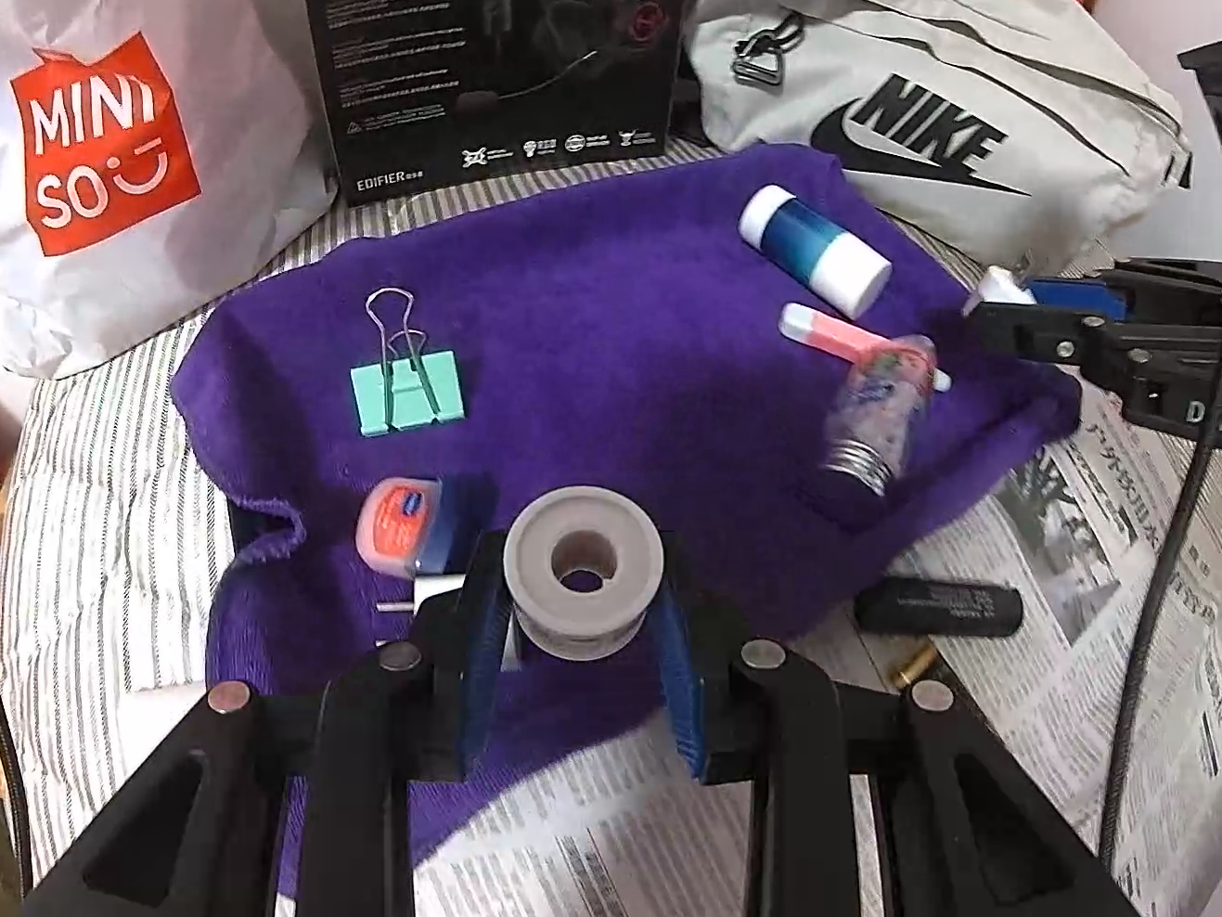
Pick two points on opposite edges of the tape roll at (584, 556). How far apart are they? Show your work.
Physical span: about 2.8 cm
Edges: (505, 573), (662, 573)
Apparent span = 662 - 505 = 157 px
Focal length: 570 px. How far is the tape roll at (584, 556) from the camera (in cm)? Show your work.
Depth = focal length * physical span / apparent span = 570 * 2.8 / 157 = 10.2 cm
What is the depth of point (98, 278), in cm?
19.2
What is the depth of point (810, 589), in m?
0.178
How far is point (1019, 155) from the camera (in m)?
0.241
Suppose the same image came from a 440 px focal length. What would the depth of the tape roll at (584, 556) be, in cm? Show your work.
Depth = focal length * physical span / apparent span = 440 * 2.8 / 157 = 7.8 cm
